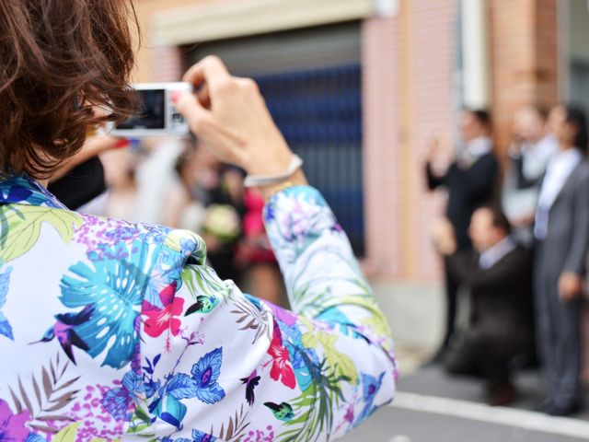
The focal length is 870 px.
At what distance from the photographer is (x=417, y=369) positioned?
22.9 ft

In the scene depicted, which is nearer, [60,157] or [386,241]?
[60,157]

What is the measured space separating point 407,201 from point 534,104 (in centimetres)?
145

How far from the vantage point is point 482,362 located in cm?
590

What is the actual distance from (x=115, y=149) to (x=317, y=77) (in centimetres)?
751

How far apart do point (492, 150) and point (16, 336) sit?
6576 mm

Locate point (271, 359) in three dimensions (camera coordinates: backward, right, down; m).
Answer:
(-1.00, -0.03, 0.16)

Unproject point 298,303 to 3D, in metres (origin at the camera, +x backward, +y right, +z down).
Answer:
(-1.21, 0.01, 0.11)

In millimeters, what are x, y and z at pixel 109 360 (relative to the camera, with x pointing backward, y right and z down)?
(-864, -184, 138)

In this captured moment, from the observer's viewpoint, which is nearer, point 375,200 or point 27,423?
point 27,423

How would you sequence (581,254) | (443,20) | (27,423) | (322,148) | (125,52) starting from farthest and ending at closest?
(322,148)
(443,20)
(581,254)
(125,52)
(27,423)

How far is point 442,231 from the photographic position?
22.9ft

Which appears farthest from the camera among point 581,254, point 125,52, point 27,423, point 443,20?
point 443,20

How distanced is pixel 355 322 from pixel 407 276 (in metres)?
6.87

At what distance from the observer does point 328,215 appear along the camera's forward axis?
4.19 feet

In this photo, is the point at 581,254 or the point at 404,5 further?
the point at 404,5

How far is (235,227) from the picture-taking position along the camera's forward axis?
7742 millimetres

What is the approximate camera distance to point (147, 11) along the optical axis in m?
10.2

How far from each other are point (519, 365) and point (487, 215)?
1037 millimetres

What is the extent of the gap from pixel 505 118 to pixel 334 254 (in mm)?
6427

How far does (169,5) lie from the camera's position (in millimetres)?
9891

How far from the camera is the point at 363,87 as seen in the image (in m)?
8.20

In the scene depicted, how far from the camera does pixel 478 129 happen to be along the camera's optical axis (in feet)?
23.2
